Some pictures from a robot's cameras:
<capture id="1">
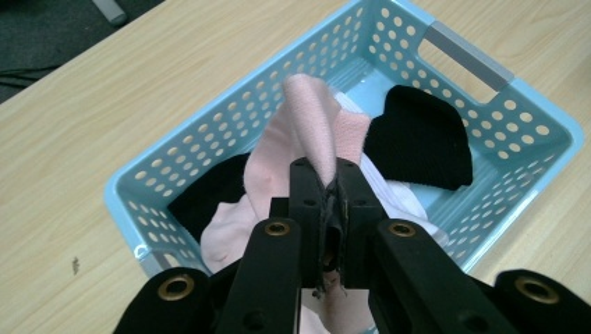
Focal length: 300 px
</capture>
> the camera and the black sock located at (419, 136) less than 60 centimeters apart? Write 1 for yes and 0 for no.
1
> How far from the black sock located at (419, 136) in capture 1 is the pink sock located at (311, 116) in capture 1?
~20.5 centimeters
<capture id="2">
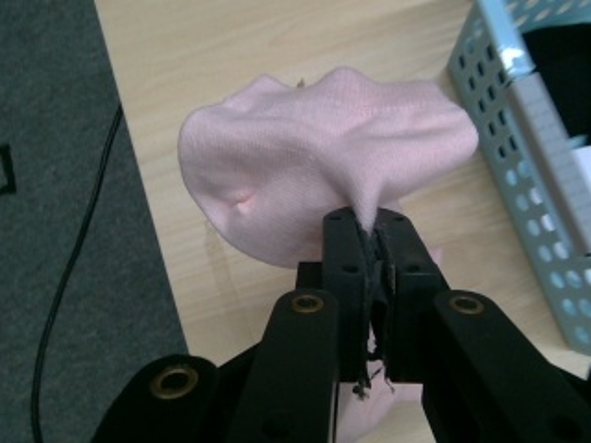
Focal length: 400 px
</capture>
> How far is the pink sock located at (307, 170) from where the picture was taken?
~12.7 centimeters
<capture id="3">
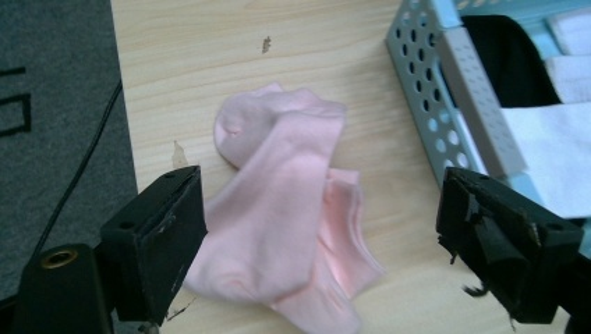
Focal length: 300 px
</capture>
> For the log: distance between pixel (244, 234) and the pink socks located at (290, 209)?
~3.3 centimeters
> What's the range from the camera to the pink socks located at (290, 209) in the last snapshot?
~19.2 centimeters
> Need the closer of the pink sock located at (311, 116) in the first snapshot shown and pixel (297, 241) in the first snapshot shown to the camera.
pixel (297, 241) in the first snapshot shown
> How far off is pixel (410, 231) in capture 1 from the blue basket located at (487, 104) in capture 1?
~24.3 centimeters
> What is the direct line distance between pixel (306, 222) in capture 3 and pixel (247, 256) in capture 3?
~4.3 centimeters
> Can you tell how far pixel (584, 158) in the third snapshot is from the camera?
~20.8 centimeters
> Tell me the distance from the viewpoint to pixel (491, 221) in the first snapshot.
~21.1 centimeters
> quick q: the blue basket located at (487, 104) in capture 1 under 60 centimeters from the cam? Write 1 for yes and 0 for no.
1
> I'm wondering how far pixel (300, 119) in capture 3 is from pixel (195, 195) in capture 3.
~12.6 centimeters
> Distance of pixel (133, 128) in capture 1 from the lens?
~32.8 centimeters
